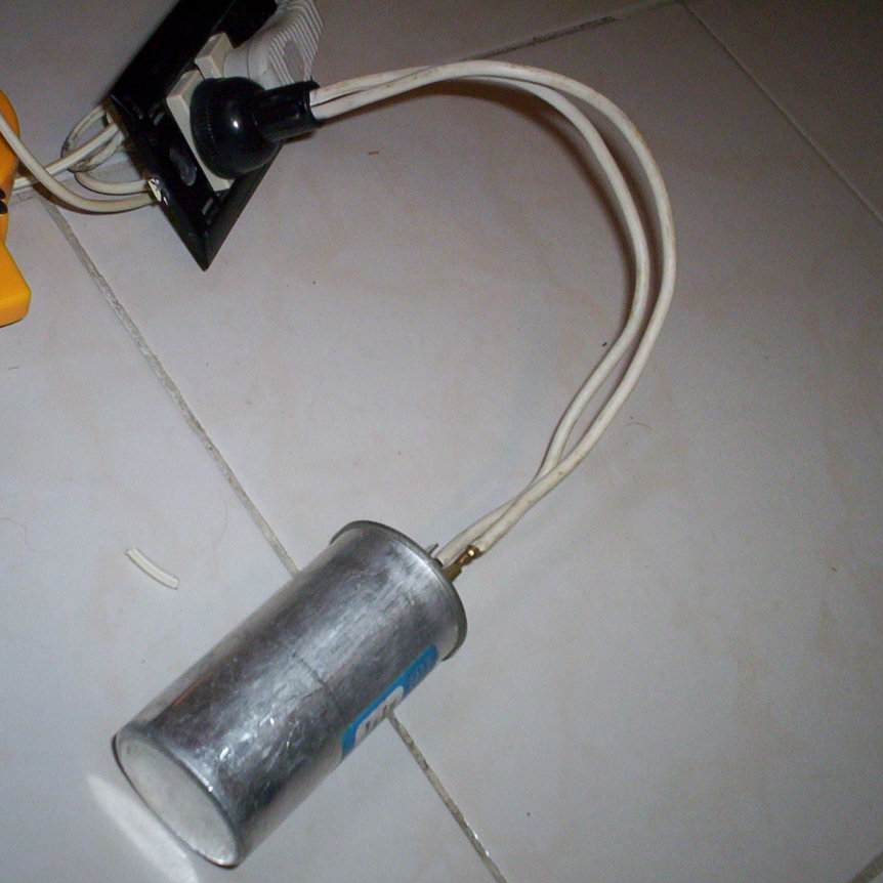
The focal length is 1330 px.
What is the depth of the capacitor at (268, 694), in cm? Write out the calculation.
Opposite edges: (157, 818), (426, 552)
Physical size ≈ 10.0 cm
Apparent size = √((426 − 157)² + (818 − 552)²) = 378 px
Distance = focal length × physical size / apparent size = 1330 × 10.0 / 378 = 35.2 cm
